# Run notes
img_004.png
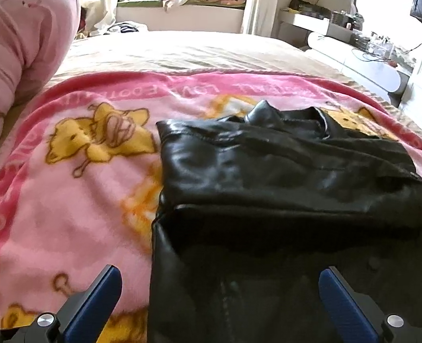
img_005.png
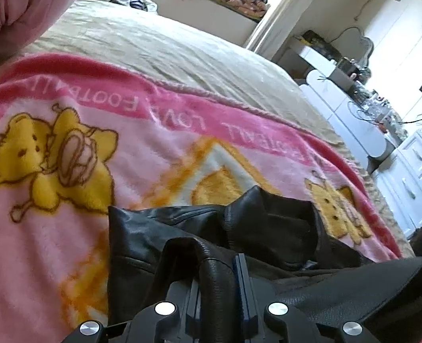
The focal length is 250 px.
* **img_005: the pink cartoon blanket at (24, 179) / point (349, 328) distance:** 13.0in
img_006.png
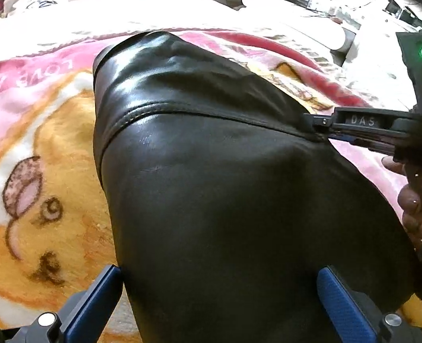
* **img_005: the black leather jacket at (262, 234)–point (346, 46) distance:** 110.3in
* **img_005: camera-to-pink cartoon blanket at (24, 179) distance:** 9.2in
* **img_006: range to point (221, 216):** 4.1in
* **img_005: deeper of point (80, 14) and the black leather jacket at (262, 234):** Point (80, 14)
